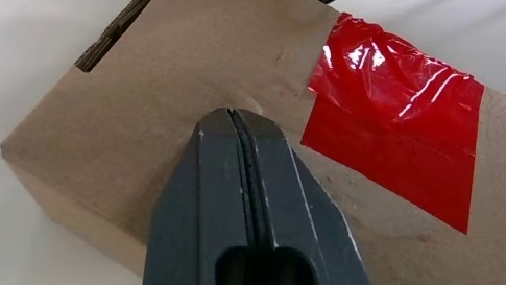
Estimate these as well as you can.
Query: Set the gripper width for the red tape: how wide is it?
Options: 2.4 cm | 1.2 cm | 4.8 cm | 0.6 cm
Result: 4.8 cm
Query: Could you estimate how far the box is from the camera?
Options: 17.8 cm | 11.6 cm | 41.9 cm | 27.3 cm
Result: 11.6 cm
